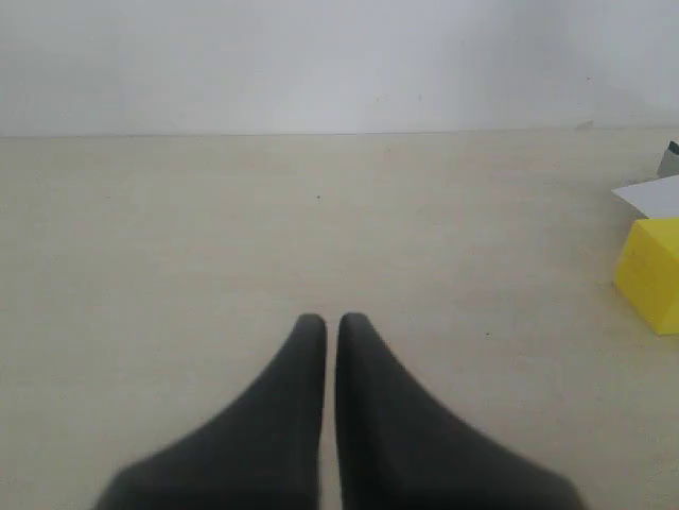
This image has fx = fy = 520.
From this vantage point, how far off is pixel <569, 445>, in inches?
approximately 11.8 in
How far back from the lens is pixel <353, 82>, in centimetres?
approximately 66.5 cm
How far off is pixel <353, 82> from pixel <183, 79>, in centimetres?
approximately 21.4 cm
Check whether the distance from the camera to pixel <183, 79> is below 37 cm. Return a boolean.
false
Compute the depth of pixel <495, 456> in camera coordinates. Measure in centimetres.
approximately 6.3 cm
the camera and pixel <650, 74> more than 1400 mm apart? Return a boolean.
false
